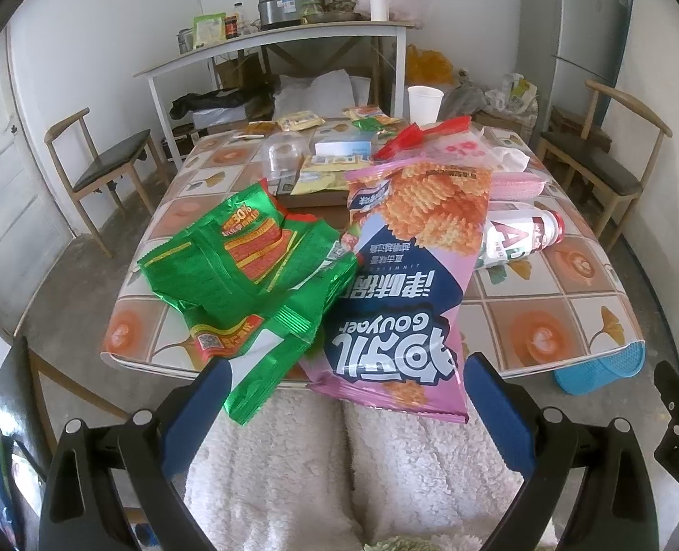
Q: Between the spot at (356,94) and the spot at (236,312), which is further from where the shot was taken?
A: The spot at (356,94).
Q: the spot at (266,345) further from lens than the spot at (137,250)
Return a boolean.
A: False
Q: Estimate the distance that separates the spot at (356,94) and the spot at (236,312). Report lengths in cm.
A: ~155.6cm.
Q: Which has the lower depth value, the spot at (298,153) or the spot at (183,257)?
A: The spot at (183,257).
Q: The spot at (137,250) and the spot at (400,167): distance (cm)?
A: ~34.7cm.
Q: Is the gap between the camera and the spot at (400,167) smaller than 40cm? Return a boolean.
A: True
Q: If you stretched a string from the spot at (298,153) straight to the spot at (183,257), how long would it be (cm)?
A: ~19.1cm.
